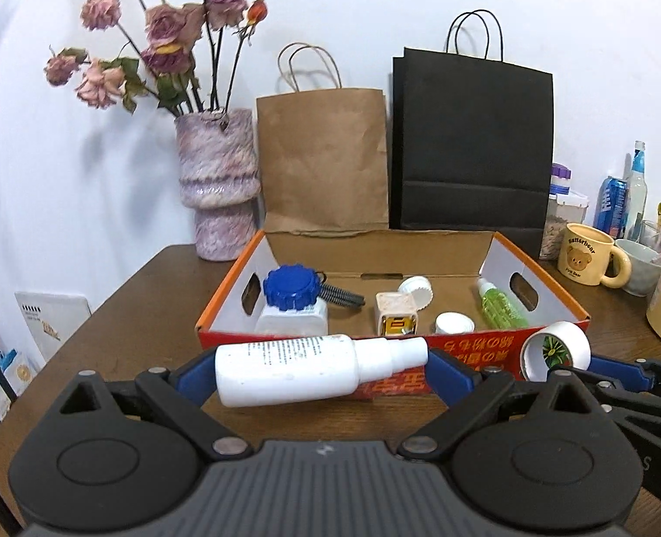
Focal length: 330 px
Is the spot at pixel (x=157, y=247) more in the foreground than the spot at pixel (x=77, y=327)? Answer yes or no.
yes
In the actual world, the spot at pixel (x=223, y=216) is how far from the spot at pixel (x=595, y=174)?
770 mm
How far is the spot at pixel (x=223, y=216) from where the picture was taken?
486 mm
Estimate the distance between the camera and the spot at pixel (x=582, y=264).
405 mm
